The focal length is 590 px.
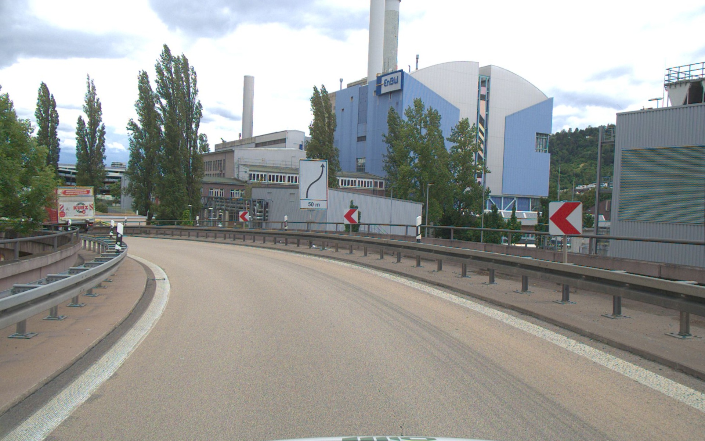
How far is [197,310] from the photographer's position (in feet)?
33.1

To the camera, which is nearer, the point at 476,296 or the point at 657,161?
the point at 476,296

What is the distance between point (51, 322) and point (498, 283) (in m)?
8.00

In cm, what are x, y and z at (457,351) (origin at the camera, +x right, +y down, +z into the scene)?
(111, 143, 664)

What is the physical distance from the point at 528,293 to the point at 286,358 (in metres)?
5.45

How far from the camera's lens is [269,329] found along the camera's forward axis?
823 cm

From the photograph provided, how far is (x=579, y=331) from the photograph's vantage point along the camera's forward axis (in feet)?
24.7

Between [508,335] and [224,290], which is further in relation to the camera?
[224,290]

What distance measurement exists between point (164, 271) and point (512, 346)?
1285 cm

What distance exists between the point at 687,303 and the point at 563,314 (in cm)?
206

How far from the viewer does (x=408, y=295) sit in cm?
1129

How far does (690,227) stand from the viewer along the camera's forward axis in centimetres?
4014

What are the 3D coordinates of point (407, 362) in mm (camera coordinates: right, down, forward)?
(516, 1465, 6284)

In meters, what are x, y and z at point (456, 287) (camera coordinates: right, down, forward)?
(1.95, 1.33, 11.82)

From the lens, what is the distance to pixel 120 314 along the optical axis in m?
9.42

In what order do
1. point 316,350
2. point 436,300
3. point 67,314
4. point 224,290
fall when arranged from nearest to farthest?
point 316,350, point 67,314, point 436,300, point 224,290

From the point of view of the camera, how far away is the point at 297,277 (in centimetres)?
1493

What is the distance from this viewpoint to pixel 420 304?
33.2ft

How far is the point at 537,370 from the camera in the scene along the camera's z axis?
5.77 m

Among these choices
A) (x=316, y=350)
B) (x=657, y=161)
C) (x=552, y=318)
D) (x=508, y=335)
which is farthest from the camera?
(x=657, y=161)

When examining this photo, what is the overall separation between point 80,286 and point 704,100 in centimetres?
4609

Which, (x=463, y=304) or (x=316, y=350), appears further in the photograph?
(x=463, y=304)

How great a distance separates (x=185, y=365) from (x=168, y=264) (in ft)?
45.8
